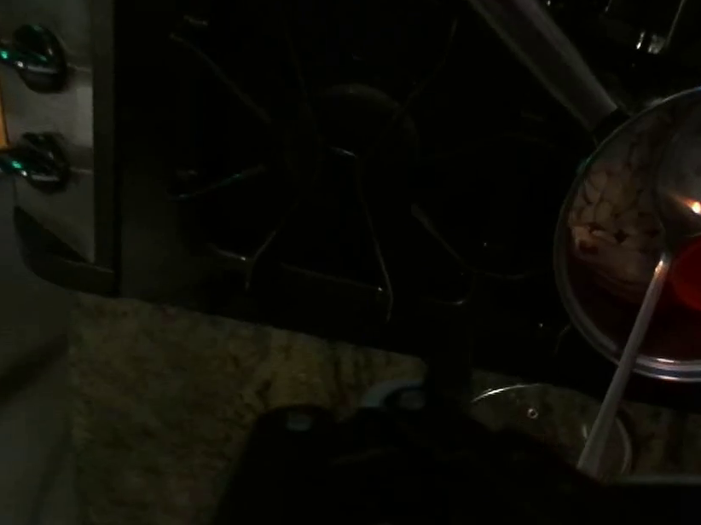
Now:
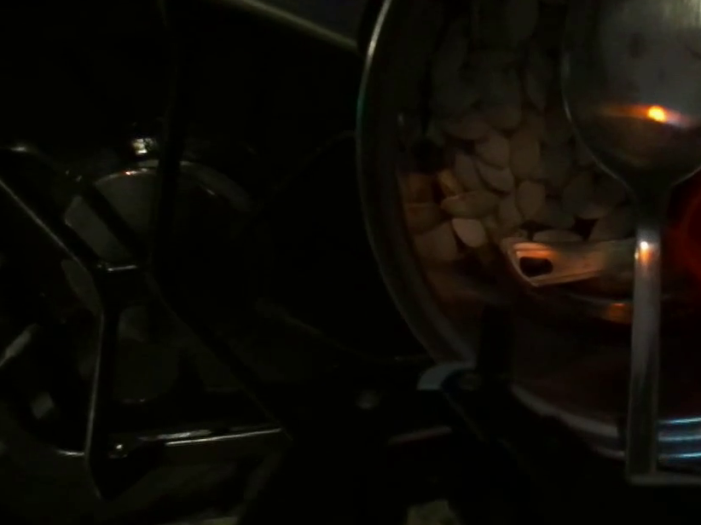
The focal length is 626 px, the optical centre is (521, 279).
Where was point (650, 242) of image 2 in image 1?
[664, 262]
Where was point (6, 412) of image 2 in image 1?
[194, 207]
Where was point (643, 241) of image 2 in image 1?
[661, 261]
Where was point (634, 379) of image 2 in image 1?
[634, 327]
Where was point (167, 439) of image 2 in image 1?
[288, 264]
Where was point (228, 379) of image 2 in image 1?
[346, 240]
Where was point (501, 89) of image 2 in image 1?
[618, 152]
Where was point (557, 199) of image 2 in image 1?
[614, 217]
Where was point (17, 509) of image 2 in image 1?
[140, 271]
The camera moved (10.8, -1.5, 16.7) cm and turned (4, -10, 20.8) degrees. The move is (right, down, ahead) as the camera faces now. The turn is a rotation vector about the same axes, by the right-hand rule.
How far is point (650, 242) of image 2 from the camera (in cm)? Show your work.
In image 1: (664, 262)
Lens distortion: small
With the camera's turn undone = (664, 262) rotated by (-4, 10, -20.8) degrees = (774, 232)
Disparity in x = 774 - 650 = 124 px
Pixels from centre = 774 - 521 = 253 px
Depth = (focal length * move right - pixels from centre * move ahead) / disparity = (626 * 10.8 - 253 * 16.7) / 124 = (6760.8 - 4225.1) / 124 = 2535.7 / 124 = 20.4 cm
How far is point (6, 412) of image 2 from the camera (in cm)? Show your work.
In image 1: (194, 207)
Lens distortion: small
With the camera's turn undone = (194, 207) rotated by (-4, 10, -20.8) degrees = (324, 347)
Disparity in x = 324 - 6 = 318 px
Pixels from centre = 324 - 521 = -197 px
Depth = (focal length * move right - pixels from centre * move ahead) / disparity = (626 * 10.8 - (-197) * 16.7) / 318 = (6760.8 - (-3289.9)) / 318 = 10050.7 / 318 = 31.6 cm
